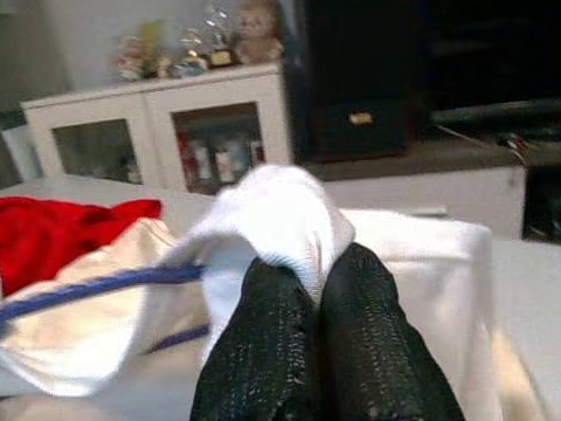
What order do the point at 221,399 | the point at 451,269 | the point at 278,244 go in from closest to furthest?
the point at 221,399 → the point at 278,244 → the point at 451,269

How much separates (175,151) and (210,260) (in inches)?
47.98

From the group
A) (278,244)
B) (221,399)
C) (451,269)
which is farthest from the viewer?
(451,269)

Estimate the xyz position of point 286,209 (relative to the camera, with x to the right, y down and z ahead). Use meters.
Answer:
(0.001, 0.000, 0.091)

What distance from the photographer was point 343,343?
0.219 ft

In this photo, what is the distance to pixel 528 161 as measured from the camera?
3.723 feet

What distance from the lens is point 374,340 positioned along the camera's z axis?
65 millimetres

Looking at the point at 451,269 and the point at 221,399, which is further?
the point at 451,269

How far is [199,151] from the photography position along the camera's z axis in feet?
4.45

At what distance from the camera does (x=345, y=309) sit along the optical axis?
0.07 meters

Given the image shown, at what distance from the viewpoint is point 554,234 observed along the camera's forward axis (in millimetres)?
1187

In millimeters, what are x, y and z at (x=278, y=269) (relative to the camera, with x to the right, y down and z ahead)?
(0, 10, 79)

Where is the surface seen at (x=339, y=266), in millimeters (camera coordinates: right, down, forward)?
(10, 10, 81)

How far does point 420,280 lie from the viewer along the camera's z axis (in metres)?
0.12

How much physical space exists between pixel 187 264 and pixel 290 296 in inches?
1.90

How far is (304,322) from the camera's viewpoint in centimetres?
6.9

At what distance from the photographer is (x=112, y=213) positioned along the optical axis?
752 millimetres

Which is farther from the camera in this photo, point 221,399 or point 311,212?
point 311,212

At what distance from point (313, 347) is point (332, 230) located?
25 mm

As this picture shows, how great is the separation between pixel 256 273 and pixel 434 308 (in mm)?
65

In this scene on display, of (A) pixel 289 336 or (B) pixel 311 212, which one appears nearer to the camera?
(A) pixel 289 336

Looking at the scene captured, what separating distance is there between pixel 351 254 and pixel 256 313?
0.077 ft
